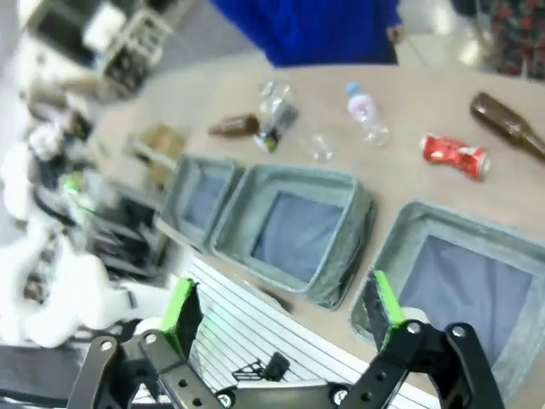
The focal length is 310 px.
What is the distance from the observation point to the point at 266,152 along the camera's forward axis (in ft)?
2.63

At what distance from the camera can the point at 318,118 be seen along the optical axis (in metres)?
0.72

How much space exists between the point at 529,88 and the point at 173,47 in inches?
195.14

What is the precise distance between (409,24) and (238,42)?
2021 millimetres

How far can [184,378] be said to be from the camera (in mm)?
85

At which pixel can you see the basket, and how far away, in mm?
(450, 220), 418 mm

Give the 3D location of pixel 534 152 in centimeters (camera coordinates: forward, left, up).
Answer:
(37.8, -43.2, 9.6)

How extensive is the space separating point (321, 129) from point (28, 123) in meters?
5.34

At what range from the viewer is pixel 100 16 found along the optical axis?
10.957 feet

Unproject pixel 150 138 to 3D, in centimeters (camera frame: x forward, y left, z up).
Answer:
(259.0, 110.0, 64.9)

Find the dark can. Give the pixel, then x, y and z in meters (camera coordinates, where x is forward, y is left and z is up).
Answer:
(275,128), at (0.774, -0.006, 0.211)

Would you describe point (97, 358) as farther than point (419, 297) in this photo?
No

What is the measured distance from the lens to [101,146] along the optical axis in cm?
215.0

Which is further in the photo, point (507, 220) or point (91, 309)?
point (91, 309)

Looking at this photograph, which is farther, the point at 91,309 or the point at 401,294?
the point at 91,309

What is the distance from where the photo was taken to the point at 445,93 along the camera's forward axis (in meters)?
0.53

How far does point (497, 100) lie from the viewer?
456mm

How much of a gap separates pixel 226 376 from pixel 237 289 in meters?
0.27

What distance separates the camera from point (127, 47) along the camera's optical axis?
154.82 inches

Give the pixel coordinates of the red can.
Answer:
(456,156)
